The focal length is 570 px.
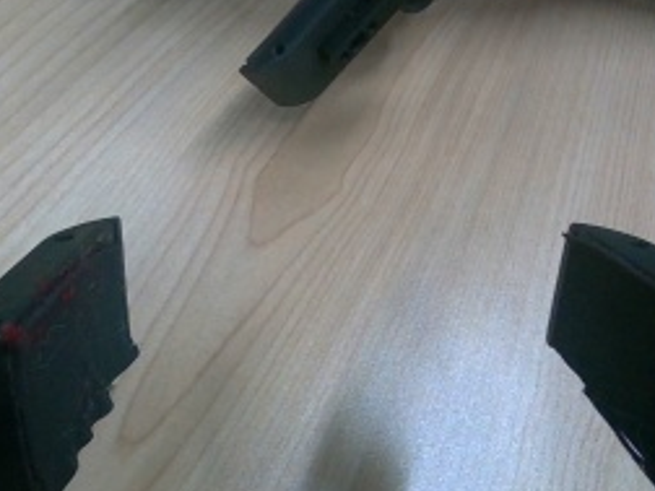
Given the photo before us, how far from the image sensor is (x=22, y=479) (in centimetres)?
6.5

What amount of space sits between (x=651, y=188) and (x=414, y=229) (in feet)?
0.299

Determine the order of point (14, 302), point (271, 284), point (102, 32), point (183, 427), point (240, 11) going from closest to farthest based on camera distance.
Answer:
point (14, 302) < point (183, 427) < point (271, 284) < point (102, 32) < point (240, 11)

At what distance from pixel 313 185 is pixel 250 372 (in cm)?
6.0

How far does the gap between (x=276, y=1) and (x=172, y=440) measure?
0.164 m

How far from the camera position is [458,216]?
17.1 centimetres

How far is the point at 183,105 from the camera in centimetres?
17.2

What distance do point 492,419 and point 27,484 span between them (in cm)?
10.6

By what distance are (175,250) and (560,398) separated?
0.341 feet

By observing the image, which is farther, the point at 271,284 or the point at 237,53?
the point at 237,53

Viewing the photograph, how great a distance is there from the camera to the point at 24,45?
172 mm

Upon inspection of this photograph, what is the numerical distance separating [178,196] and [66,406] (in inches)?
3.48

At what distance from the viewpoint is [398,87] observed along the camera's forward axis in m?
0.198

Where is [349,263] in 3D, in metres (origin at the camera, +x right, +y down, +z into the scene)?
(0.006, 0.005, 0.154)

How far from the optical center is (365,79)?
0.645 feet

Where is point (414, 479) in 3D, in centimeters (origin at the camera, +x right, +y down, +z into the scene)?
(1.9, 5.1, 12.6)

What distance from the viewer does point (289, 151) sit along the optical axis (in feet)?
0.560

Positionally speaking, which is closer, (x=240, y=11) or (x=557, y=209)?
(x=557, y=209)

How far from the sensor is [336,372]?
136 millimetres

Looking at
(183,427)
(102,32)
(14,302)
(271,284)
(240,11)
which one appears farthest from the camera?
(240,11)

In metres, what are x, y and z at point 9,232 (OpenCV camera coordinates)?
(-0.080, -0.003, 0.136)

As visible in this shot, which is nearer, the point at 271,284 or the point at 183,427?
the point at 183,427

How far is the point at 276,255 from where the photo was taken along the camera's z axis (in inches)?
5.90
